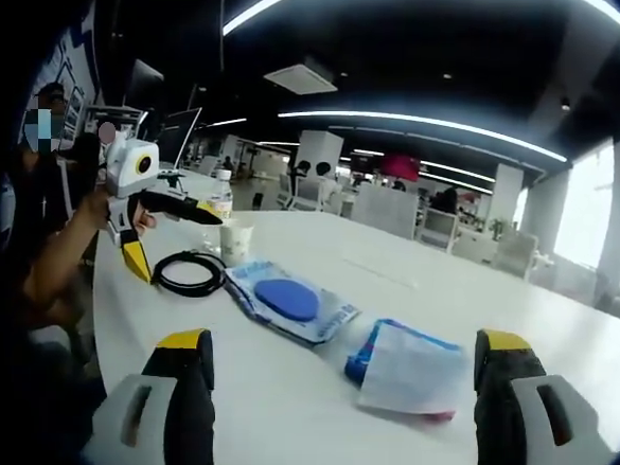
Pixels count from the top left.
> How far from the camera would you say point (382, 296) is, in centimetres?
42.6 centimetres, roughly.
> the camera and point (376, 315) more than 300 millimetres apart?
Yep.
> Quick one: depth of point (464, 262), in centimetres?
83.1 centimetres.
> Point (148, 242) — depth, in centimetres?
Point (148, 242) sits about 43.4 centimetres away.
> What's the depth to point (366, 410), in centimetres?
Estimated at 16.6 centimetres.
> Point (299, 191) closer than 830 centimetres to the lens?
Yep.
